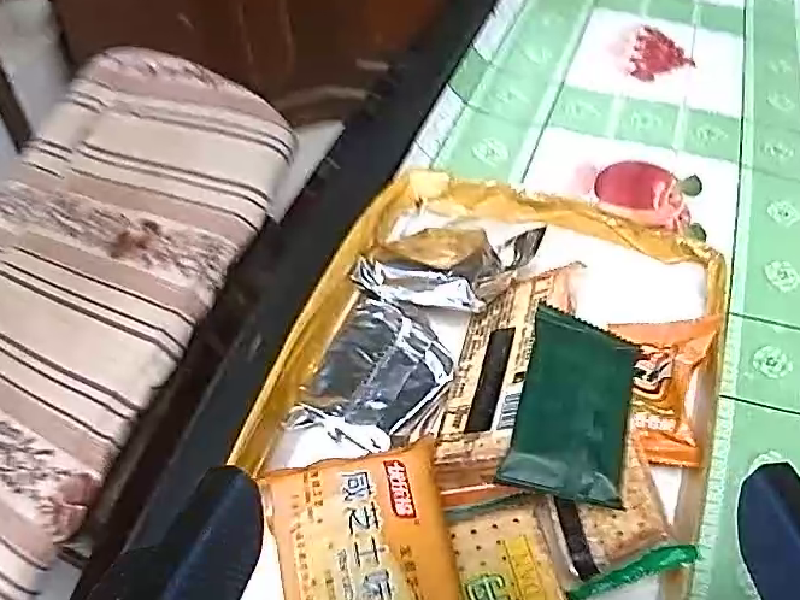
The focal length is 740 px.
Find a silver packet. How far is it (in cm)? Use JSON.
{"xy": [384, 374], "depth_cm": 34.6}
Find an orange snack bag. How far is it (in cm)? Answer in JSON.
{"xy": [370, 590], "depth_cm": 26.3}
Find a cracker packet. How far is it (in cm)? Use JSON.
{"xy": [477, 422], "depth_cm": 32.4}
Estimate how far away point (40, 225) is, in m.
0.704
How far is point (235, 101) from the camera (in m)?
0.835
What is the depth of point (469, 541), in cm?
29.8
